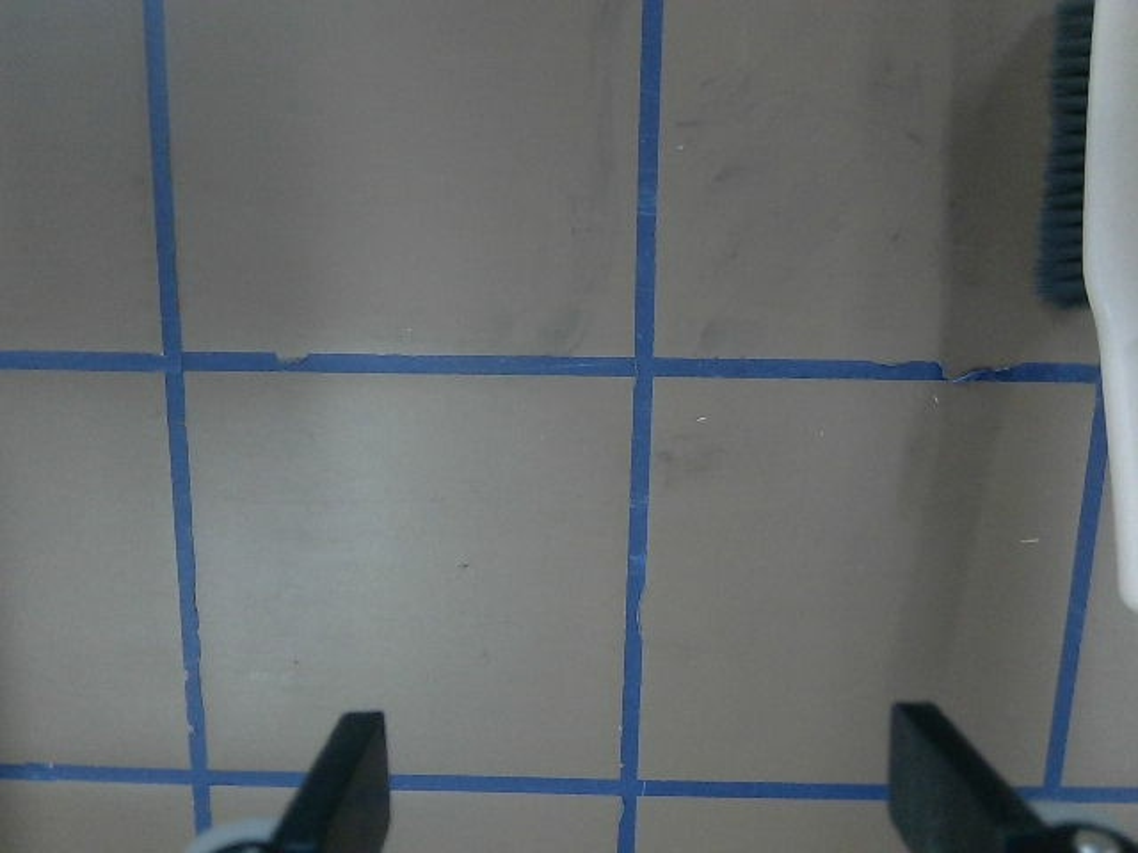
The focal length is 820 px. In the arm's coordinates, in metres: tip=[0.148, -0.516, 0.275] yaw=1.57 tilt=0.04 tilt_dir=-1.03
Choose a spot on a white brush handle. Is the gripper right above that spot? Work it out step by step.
White brush handle: pixel (1112, 114)
Going straight down, the gripper lands at: (615, 477)
Offset right in the image ≈ 0.215 m
Offset up in the image ≈ 0.166 m
Image right, in the arm's axes = (cos(yaw), sin(yaw)) = (cos(1.57), sin(1.57)) = (0.001, 1.000)
Image up, in the arm's axes = (-sin(yaw), cos(yaw)) = (-1.000, 0.001)
Move = offset right * image right + offset up * image up = 0.215 * (0.001, 1.000) + 0.166 * (-1.000, 0.001) = (-0.166, 0.215) m
Goal = tip + move = (0.148, -0.516) + (-0.166, 0.215) = (-0.018, -0.301) m
Length of the move = sqrt((-0.166)^2 + 0.215^2) = 0.272 m
Lined up (within 0.02 m)? 0.272 >= 0.02, so no
